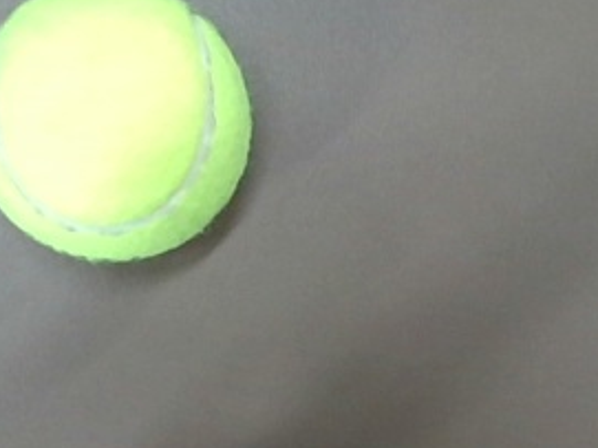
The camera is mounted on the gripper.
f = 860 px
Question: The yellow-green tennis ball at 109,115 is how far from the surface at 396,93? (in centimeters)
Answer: 8.9 cm

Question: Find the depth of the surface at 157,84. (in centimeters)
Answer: 18.5 cm

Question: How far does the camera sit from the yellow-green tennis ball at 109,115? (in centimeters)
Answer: 18.3 cm

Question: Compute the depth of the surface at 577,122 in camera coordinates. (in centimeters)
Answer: 24.7 cm

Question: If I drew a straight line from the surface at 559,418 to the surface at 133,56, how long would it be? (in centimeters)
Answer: 15.8 cm

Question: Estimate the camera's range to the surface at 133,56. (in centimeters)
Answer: 18.4 cm

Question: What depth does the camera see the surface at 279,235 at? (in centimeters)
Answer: 23.7 cm

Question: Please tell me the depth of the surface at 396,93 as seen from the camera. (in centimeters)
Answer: 24.0 cm

